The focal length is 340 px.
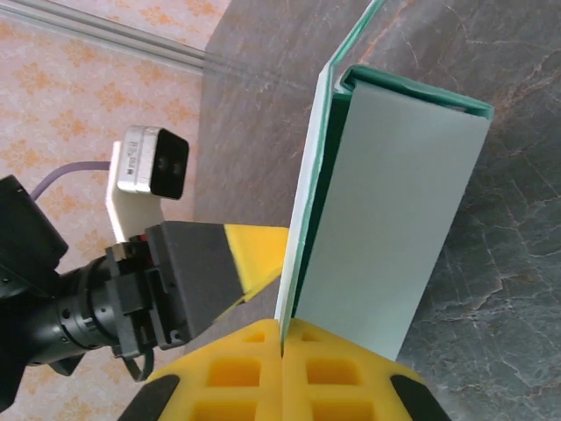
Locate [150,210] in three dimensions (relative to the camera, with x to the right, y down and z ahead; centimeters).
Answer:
(-8.9, 0.2, 22.7)

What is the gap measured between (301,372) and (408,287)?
0.203 feet

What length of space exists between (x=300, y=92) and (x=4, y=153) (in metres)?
0.541

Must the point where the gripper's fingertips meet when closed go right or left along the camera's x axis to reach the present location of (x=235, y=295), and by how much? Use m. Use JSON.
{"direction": "left", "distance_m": 0.024}

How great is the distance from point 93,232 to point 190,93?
1.130ft

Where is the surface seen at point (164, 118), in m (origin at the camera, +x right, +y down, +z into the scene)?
(-0.245, -0.182, 0.700)

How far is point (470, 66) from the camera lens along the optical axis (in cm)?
16.8

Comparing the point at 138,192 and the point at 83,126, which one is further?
the point at 83,126

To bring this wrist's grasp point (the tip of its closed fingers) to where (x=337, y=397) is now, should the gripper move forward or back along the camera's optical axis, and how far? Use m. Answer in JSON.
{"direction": "back", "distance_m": 0.035}

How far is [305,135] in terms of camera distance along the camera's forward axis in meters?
0.301

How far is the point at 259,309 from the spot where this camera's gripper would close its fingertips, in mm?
262

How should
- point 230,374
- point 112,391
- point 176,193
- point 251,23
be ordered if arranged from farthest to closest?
1. point 112,391
2. point 251,23
3. point 176,193
4. point 230,374

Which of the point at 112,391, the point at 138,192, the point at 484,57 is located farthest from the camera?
the point at 112,391

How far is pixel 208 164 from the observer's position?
570 millimetres

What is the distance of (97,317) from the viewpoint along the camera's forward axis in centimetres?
20.4

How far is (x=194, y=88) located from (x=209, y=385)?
0.752 meters

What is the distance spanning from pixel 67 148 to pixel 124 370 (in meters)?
0.414

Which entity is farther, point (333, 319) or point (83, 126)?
point (83, 126)

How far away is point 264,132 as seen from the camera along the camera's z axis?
1.248 ft

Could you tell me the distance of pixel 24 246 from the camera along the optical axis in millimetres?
200

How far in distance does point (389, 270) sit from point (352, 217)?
2.3cm

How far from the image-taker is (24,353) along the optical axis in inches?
8.47

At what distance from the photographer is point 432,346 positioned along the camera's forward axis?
0.171 metres

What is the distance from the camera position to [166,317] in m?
0.179

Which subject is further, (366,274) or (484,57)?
(484,57)

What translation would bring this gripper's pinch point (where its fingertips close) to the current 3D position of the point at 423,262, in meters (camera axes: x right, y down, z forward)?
(0.045, -0.017, 0.018)

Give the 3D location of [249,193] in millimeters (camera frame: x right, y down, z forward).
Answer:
(-40, -17, 399)
